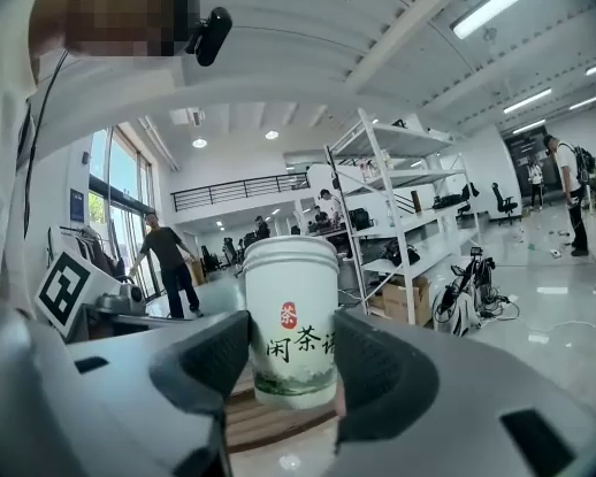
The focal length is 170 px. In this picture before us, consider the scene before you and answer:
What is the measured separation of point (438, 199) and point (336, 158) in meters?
1.47

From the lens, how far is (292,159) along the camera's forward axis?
23.850 feet

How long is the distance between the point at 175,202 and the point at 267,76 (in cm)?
630.7

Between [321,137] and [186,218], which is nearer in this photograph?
[186,218]

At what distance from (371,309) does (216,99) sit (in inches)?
105.07

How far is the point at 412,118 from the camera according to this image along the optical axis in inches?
91.74

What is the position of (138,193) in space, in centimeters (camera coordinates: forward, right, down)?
(375.5, -452.5, -122.9)

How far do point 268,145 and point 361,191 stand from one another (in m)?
6.37

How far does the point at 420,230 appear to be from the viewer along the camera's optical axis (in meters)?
5.25

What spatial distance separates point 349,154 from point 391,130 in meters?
0.53

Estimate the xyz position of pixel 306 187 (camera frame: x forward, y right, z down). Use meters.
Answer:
(7.542, 0.394, -2.258)

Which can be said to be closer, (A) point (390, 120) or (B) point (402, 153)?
(B) point (402, 153)

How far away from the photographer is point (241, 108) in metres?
4.99

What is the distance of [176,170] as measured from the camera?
5671 mm

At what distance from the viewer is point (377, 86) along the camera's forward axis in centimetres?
187.0

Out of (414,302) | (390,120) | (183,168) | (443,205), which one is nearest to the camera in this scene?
(414,302)

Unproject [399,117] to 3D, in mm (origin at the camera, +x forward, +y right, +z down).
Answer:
(2346, 1761, -2032)

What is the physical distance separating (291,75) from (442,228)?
307.0cm

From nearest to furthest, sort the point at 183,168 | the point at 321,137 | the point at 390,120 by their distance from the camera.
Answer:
the point at 390,120 < the point at 183,168 < the point at 321,137

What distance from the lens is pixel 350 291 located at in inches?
82.74

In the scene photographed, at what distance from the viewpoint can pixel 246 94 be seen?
1.38 meters

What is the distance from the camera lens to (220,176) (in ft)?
20.52

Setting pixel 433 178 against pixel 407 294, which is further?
pixel 433 178
